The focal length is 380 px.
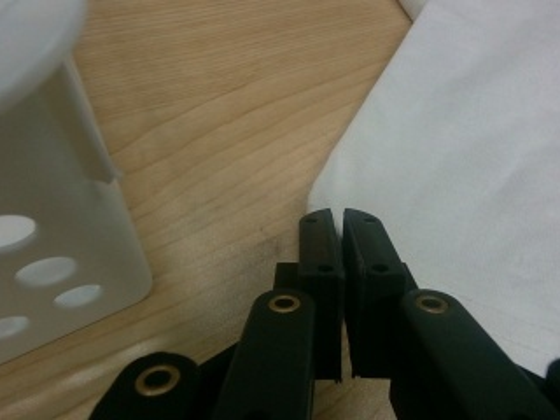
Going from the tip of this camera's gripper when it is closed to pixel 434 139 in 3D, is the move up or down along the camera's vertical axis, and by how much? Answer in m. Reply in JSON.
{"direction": "up", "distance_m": 0.035}

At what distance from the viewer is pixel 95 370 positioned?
99 mm

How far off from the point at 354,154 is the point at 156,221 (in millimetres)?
69

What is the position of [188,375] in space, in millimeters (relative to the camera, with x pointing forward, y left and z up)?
(58, 14, -25)

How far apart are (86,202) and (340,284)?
0.153 feet

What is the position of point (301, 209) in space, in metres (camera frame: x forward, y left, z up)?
(0.127, -0.007, 0.000)

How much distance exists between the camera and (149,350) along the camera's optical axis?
0.336 ft

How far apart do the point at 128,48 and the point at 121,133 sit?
0.048 metres

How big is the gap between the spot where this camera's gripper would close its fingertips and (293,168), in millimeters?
34

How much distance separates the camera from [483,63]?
0.172 meters

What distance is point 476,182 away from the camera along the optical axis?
128 millimetres

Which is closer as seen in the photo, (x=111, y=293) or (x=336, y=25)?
(x=111, y=293)

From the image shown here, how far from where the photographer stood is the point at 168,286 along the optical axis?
112mm

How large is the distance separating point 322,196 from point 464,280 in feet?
0.156

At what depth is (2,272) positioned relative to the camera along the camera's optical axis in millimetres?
65

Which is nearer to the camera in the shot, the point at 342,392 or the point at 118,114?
the point at 342,392

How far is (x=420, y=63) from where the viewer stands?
169 millimetres

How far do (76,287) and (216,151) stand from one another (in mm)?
70

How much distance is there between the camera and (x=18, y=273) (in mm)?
68

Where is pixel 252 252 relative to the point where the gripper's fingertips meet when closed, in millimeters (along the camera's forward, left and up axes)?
(6, 23, -6)

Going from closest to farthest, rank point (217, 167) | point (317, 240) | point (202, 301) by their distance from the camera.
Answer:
point (317, 240), point (202, 301), point (217, 167)

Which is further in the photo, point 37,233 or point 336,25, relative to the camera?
point 336,25

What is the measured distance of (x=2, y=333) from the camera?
8.3cm

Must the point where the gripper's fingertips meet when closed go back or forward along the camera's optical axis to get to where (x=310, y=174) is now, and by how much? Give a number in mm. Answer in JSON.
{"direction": "forward", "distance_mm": 20}

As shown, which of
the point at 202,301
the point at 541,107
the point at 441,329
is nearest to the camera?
the point at 441,329

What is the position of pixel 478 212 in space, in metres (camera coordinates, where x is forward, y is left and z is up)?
(0.119, -0.064, -0.001)
